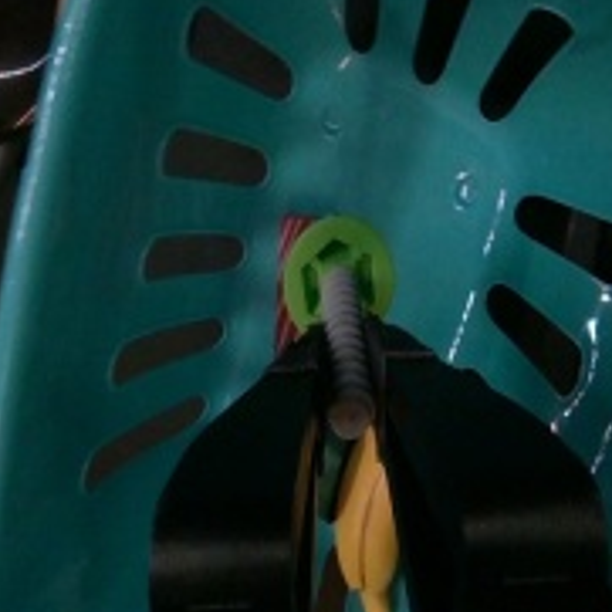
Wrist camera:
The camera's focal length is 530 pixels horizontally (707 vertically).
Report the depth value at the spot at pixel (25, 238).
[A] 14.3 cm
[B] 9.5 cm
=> A
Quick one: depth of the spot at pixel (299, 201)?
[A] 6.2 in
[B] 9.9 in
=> B
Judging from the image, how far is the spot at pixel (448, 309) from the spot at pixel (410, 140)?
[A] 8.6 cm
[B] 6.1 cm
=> B
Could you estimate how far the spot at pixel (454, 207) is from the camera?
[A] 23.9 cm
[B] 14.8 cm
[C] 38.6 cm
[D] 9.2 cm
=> A
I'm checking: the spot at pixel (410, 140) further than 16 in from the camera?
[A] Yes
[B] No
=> B
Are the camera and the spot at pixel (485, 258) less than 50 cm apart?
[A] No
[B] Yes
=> B
